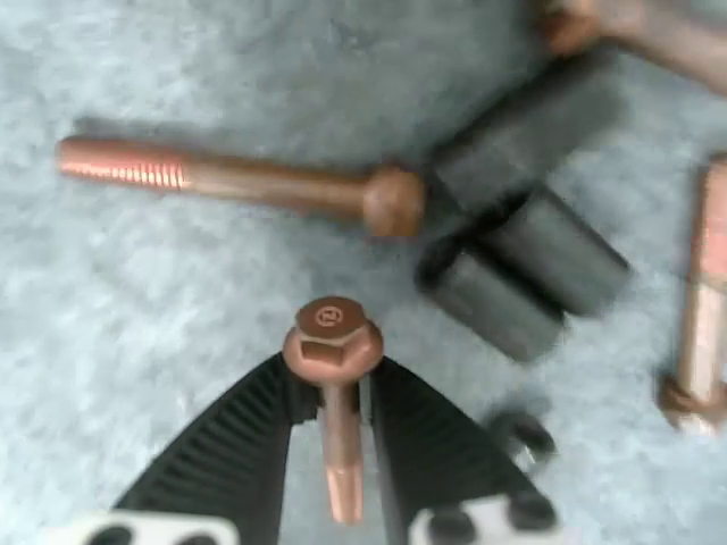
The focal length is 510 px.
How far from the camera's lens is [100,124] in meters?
0.110

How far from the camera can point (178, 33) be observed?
0.334ft

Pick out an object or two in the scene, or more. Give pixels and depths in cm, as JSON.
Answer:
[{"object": "copper bolt", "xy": [332, 336], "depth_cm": 10.7}]

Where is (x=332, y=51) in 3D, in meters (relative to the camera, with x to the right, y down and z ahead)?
(-0.006, -0.045, 0.104)

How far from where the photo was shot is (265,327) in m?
0.137

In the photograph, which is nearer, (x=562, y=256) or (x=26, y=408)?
(x=562, y=256)

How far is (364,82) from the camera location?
0.106m

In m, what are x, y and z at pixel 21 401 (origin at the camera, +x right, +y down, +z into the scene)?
(-0.098, 0.037, 0.148)

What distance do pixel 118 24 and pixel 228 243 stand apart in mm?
50

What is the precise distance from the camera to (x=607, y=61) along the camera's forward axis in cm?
10.5

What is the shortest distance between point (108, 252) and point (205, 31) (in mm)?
58

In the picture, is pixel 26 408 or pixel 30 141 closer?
pixel 30 141

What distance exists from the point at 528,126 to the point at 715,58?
3.8 cm

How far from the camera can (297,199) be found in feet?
0.355

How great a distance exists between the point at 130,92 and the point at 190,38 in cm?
1.8

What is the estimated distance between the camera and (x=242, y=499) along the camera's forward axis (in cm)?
8.3

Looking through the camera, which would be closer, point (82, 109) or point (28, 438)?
point (82, 109)

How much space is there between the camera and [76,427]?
15.3 cm
